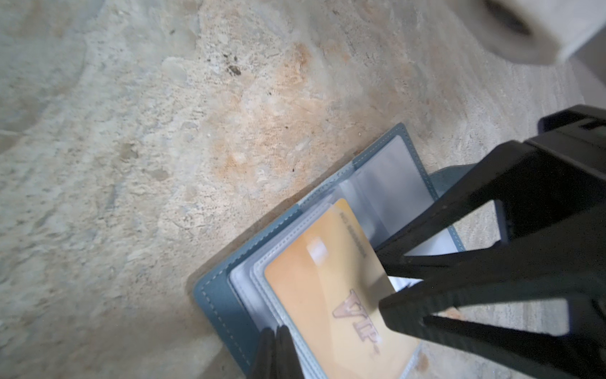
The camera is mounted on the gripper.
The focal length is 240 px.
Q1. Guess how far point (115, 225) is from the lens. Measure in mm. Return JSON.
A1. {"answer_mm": 79}

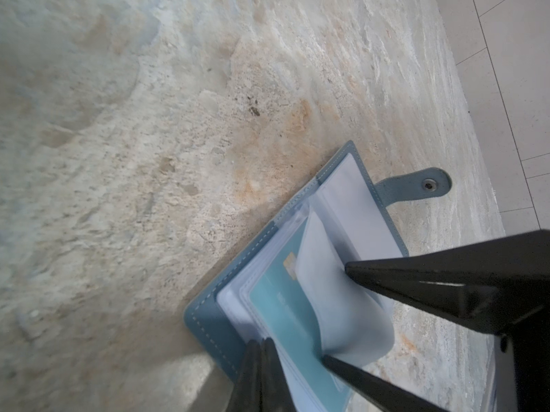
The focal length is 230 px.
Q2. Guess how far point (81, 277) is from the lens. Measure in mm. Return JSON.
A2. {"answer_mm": 69}

